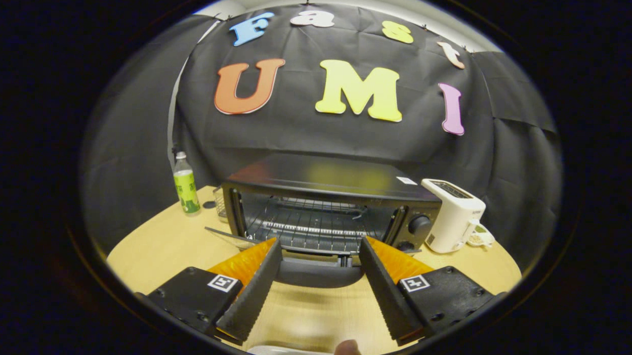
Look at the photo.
**Give the depth of the point at (x=282, y=211) relative to the camera. (in meters)**
0.416 meters

**Give the depth of the point at (x=244, y=107) relative to the camera. (in meters)**
0.562 meters

**Give the depth of the point at (x=303, y=171) relative to the camera. (in meters)**
0.274 meters

